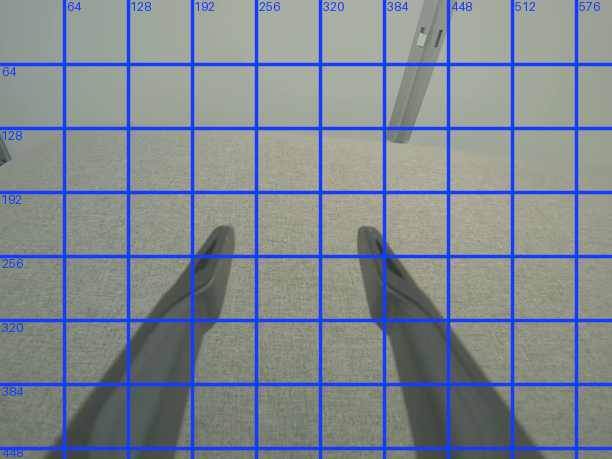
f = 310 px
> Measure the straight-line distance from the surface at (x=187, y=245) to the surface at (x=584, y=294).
29.9 centimeters.
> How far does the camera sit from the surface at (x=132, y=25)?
54.1 centimeters.
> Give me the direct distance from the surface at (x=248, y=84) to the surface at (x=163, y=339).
67.8 centimeters.
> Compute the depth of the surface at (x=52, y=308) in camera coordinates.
17.1 centimeters.
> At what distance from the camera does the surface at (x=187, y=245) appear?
22.2 centimeters.
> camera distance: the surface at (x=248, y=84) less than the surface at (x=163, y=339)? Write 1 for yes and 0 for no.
0
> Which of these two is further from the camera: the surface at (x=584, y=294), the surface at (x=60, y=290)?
The surface at (x=584, y=294).
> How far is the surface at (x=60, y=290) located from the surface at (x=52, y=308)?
1.3 centimeters.
